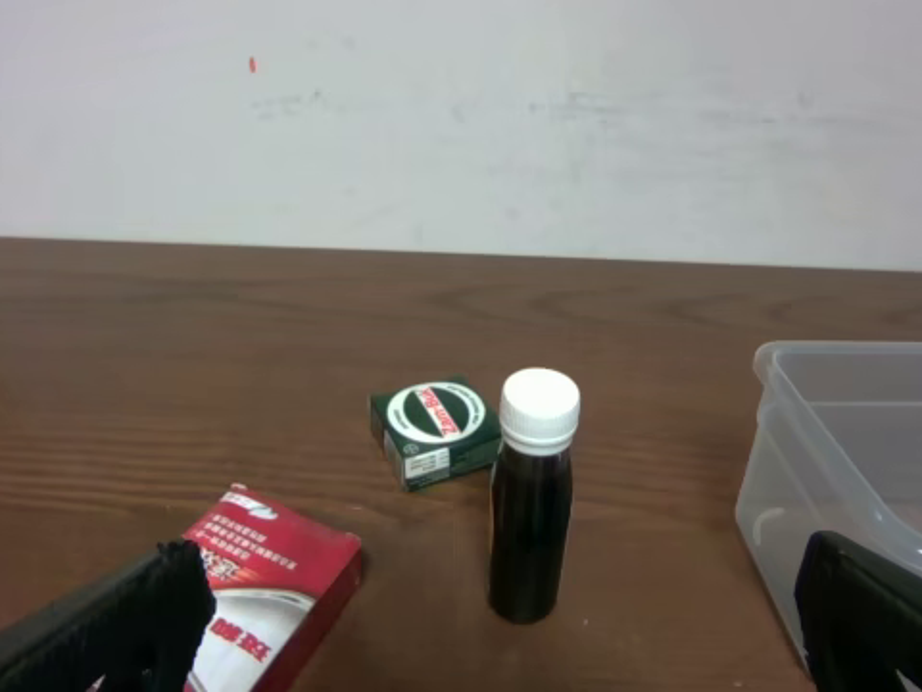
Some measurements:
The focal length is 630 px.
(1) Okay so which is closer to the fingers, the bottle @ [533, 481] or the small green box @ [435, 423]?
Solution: the bottle
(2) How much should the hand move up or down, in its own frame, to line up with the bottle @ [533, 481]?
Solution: down by 7.7 cm
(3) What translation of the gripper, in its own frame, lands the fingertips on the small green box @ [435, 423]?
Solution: left by 3.0 cm / down by 12.0 cm / forward by 22.4 cm
